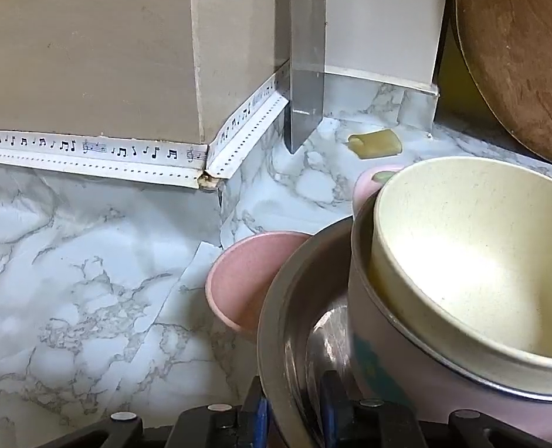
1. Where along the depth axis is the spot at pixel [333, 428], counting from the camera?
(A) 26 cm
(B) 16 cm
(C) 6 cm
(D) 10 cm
D
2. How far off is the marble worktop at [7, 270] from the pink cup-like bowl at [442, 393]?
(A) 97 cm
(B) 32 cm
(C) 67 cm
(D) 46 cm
B
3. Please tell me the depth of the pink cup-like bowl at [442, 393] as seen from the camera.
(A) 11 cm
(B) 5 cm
A
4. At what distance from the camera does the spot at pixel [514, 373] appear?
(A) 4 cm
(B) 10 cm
B
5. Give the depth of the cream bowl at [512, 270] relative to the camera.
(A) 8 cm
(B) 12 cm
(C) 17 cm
C
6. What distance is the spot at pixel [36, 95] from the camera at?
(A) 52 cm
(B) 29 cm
B
